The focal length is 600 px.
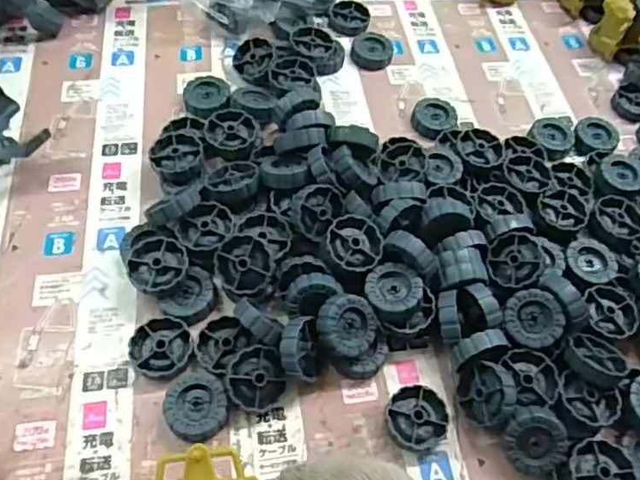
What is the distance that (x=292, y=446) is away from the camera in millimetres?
368

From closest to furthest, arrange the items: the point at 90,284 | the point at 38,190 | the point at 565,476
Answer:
the point at 565,476, the point at 90,284, the point at 38,190

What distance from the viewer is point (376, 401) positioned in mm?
385

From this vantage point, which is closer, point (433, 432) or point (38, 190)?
point (433, 432)

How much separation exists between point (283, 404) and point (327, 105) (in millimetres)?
269

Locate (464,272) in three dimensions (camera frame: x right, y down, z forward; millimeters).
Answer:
(97, 22, 399)

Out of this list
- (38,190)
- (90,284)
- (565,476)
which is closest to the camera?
(565,476)

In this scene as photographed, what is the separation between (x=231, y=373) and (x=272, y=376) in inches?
0.98

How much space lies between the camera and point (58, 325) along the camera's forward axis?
0.403 m

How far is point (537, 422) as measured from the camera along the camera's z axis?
356mm

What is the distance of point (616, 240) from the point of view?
17.59 inches

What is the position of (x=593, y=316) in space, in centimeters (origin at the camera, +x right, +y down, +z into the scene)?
(19.0, 5.3, 40.9)

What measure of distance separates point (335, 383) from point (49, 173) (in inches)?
10.72

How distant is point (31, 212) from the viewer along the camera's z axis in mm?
450

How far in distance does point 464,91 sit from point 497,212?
0.151 metres

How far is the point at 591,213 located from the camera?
45.4 centimetres

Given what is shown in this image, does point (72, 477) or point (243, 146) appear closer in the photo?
point (72, 477)

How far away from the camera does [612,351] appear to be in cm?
38.9

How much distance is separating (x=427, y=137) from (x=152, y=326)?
271 millimetres

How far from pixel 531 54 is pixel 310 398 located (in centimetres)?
40.6

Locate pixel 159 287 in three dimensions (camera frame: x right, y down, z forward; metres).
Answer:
(-0.104, 0.031, 0.394)

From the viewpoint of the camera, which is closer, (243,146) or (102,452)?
(102,452)

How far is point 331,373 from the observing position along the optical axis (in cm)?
39.4
